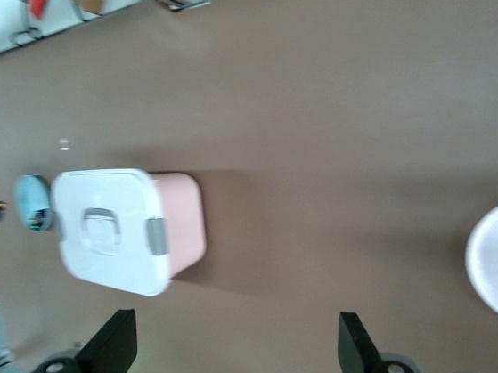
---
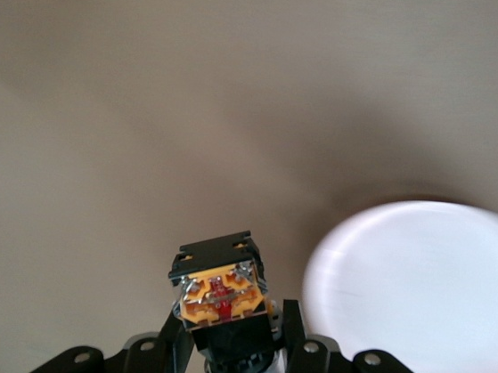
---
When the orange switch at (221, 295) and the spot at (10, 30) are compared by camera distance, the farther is the spot at (10, 30).
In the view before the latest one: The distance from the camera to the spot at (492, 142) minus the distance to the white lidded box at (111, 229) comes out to -9.4in.
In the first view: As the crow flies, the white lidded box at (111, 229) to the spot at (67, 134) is 17.6in.
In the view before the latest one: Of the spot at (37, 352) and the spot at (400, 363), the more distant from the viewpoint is the spot at (37, 352).
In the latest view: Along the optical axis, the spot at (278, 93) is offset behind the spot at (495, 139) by 1.9in.
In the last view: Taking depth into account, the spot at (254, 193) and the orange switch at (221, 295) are 7.6in apart.
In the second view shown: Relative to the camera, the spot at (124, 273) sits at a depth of 16.0in.
